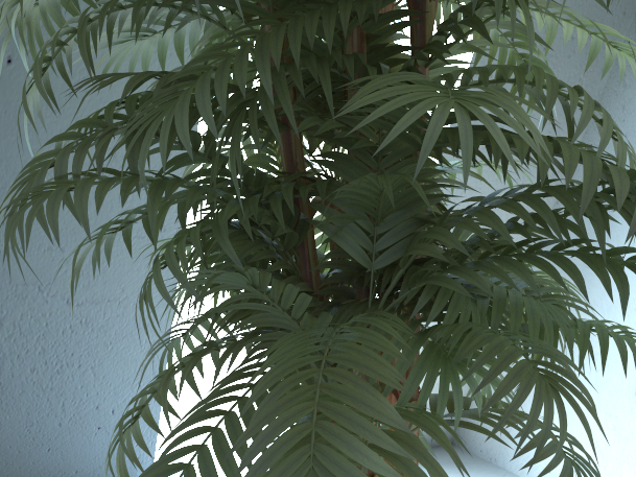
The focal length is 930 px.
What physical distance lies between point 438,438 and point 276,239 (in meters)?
0.37

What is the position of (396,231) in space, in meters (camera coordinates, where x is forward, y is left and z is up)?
(1.03, -0.09, 0.01)

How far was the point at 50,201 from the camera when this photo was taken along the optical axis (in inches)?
35.7

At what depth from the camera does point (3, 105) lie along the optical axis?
6.38 ft

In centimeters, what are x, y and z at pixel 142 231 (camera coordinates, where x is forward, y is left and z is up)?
(227, 43, 2)

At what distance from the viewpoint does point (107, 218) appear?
2.21 meters

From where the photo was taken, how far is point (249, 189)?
1091mm

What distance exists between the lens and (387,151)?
3.49 ft

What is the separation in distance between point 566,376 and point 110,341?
183cm

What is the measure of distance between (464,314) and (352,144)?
0.24 m

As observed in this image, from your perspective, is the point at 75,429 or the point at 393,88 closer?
the point at 393,88

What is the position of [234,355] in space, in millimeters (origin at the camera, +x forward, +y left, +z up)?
(1148, 103, -145)

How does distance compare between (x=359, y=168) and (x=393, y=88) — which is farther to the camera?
(x=359, y=168)

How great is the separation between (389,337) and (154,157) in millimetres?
1282

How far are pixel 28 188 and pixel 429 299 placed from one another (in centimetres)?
44

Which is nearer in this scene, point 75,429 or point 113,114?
point 113,114

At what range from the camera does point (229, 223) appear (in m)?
1.10

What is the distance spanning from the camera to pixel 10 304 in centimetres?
228

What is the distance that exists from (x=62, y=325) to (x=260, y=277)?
1.58 m

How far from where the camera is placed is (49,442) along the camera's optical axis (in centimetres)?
264

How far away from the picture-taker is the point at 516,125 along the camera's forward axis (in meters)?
0.70

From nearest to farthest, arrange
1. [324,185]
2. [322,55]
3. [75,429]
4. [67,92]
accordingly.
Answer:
[324,185] < [322,55] < [67,92] < [75,429]

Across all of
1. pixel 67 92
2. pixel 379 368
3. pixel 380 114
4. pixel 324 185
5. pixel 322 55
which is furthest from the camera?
pixel 67 92
